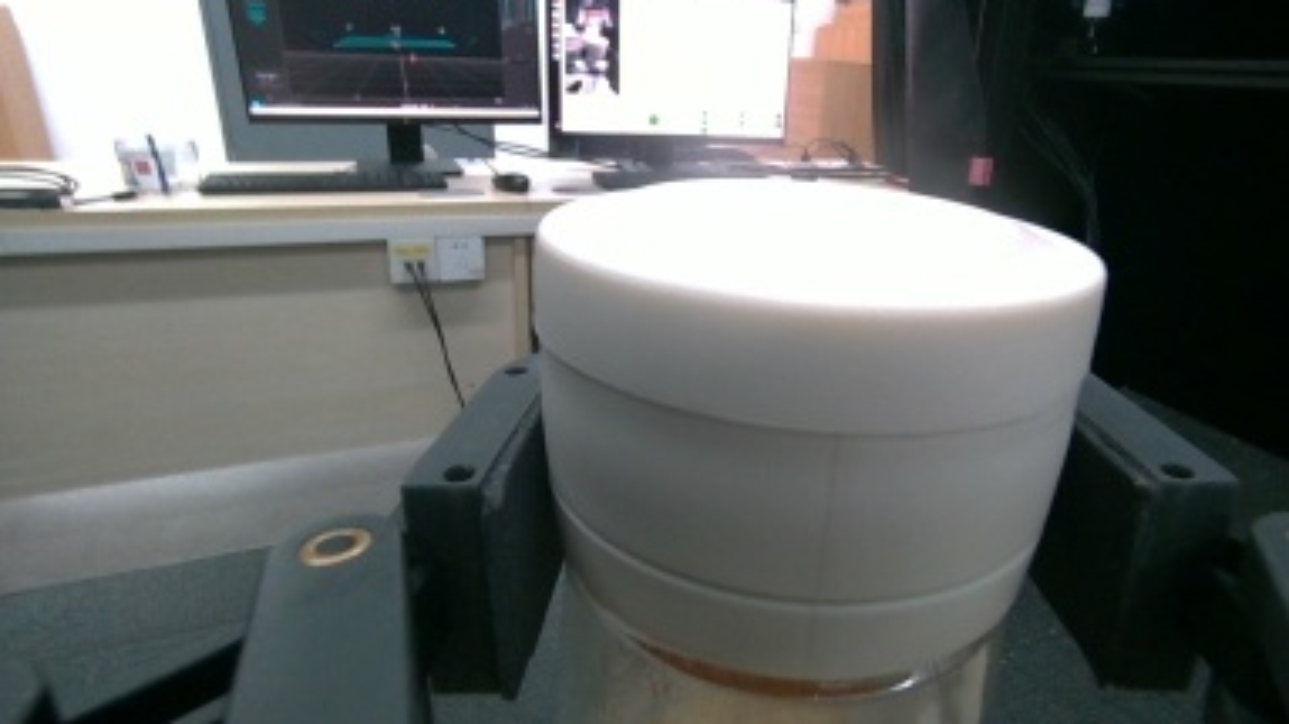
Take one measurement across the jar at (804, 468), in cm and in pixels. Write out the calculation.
Actual size ≈ 5.1 cm
Endpoints: (550, 468), (1058, 468)
Apparent size = 1058 − 550 = 508 px
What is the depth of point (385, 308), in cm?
138.8
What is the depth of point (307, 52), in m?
1.486
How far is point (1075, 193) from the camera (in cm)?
145.6
